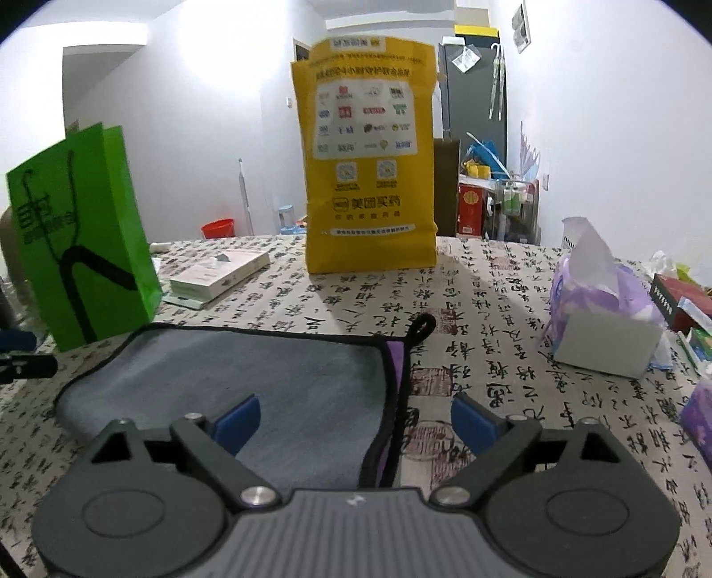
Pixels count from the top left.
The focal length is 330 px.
(1) In this image, which is closer: the purple tissue pack at [629, 294] or point [192, 194]?
Solution: The purple tissue pack at [629, 294] is in front.
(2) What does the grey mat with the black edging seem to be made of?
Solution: Fabric
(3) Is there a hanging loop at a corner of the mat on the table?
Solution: Yes, there is.
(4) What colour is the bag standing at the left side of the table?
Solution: Green
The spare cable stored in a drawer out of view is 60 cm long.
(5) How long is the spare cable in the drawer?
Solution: 60 cm
